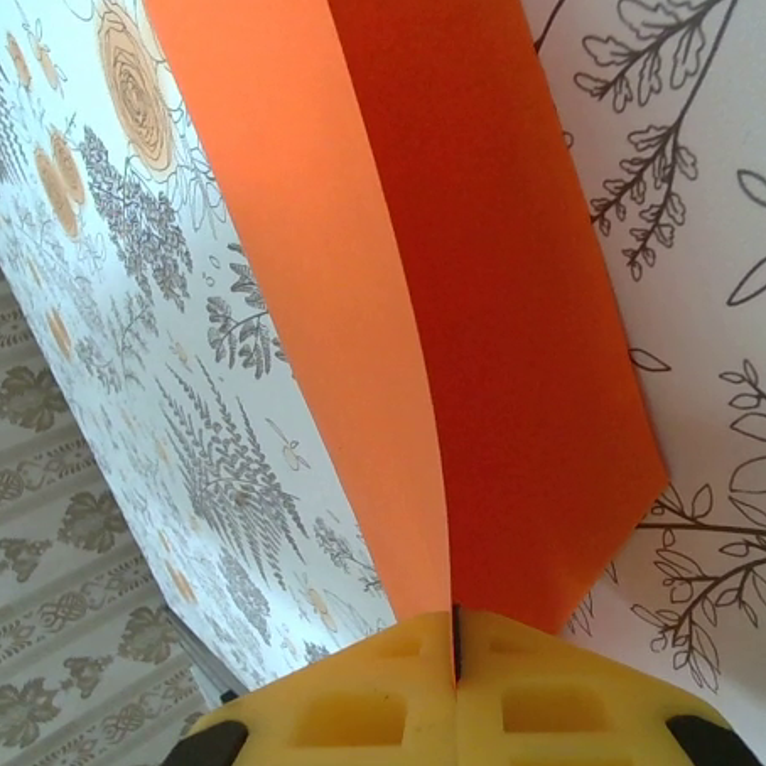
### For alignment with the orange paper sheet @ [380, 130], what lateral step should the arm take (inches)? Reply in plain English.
Something like 0.3 inches left.

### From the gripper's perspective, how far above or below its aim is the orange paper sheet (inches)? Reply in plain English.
A correction of 2.6 inches up.

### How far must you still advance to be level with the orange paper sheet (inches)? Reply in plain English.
0.3 inches from the fingertips.

